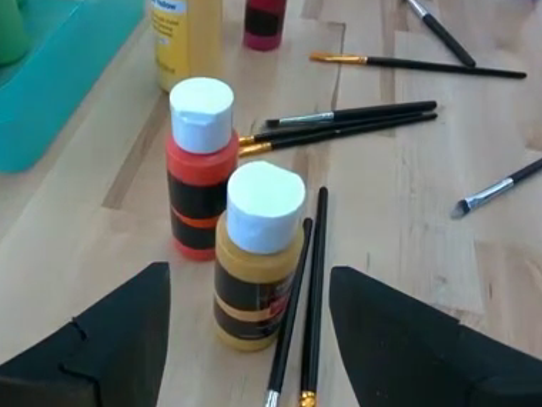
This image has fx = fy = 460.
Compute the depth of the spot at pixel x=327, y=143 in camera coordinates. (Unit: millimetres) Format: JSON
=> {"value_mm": 311}
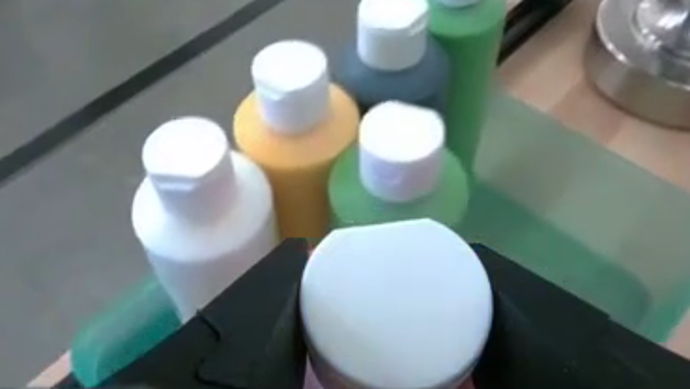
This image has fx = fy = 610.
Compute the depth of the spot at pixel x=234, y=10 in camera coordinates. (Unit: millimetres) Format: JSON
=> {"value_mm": 1913}
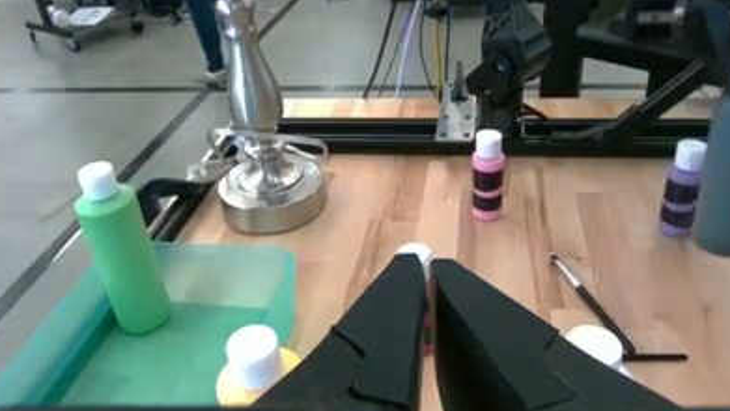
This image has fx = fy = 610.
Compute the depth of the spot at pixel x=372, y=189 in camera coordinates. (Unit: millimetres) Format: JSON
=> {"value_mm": 604}
